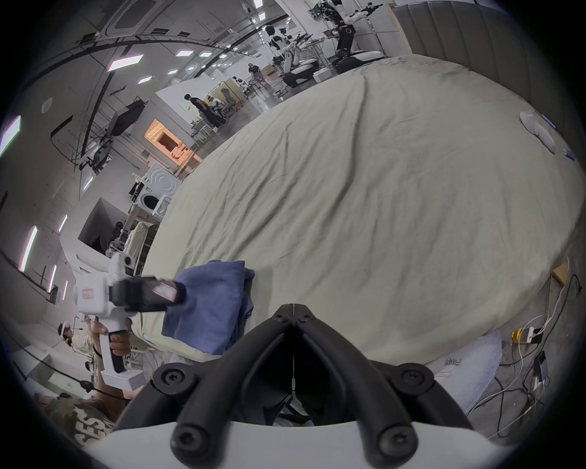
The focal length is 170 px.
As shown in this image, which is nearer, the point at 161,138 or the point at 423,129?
the point at 423,129

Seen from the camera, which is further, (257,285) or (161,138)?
(161,138)

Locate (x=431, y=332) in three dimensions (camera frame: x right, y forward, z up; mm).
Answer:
(141, 121, -98)

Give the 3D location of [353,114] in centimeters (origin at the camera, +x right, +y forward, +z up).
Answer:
(16.1, 37.0, 31.7)

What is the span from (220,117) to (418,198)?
6.776m

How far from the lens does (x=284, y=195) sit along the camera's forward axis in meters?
0.343

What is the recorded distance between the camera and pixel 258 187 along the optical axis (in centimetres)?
41.1

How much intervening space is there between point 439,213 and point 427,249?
5.4 cm

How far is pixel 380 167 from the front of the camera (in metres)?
0.252

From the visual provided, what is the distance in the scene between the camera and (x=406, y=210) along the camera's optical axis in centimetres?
19.8

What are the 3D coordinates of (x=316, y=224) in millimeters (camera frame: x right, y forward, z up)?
(37, 266, 17)

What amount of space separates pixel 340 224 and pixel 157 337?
24.72 inches

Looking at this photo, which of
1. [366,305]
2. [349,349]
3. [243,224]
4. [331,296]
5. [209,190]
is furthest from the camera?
[209,190]

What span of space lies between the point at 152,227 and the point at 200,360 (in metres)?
1.933

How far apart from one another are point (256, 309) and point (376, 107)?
1.749 feet

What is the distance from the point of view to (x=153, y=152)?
17.850 ft

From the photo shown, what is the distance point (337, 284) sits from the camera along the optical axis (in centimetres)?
20.5

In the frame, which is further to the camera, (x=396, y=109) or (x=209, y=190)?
(x=209, y=190)

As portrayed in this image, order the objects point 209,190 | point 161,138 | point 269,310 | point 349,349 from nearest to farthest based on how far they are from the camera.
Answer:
point 349,349, point 269,310, point 209,190, point 161,138

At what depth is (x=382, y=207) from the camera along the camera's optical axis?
22.0 cm

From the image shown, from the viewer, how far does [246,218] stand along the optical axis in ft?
1.246

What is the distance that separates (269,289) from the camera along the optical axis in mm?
254

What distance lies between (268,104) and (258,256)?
13.354 feet
